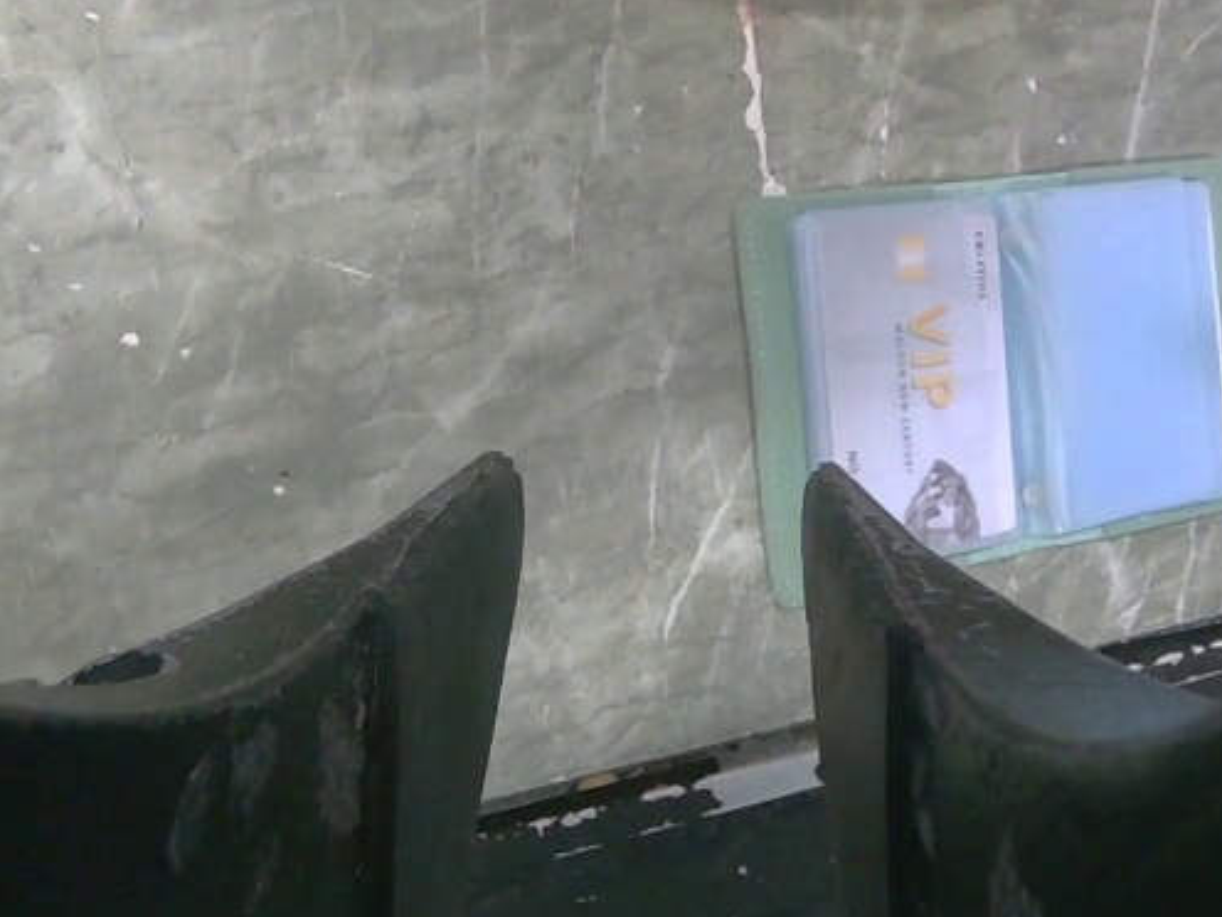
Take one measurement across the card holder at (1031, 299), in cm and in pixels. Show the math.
Real size ≈ 10.1 cm
Opposite edges: (1024, 177), (1058, 542)
Apparent size = √((1058 − 1024)² + (542 − 177)²) = 367 px
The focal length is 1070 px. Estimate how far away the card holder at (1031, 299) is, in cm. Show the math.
Depth = focal length × real size ÷ apparent size = 1070 × 10.1 ÷ 367 = 29.4 cm
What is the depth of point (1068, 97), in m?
0.30
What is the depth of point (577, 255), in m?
0.26
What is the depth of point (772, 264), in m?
0.27
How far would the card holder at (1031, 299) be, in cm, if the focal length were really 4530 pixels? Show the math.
Depth = focal length × real size ÷ apparent size = 4530 × 10.1 ÷ 367 = 124.7 cm
